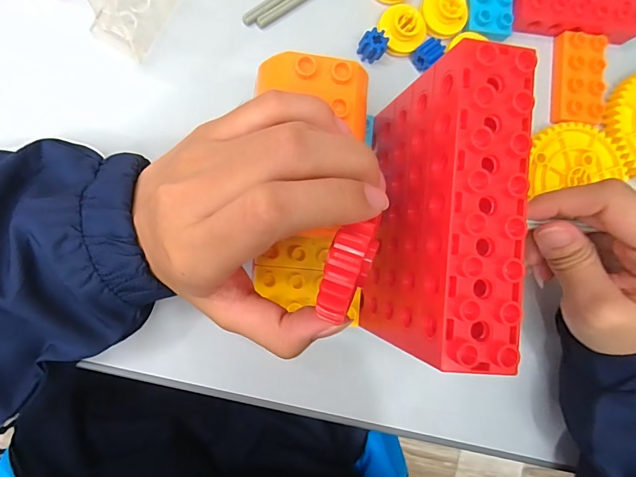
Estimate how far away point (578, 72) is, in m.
0.27
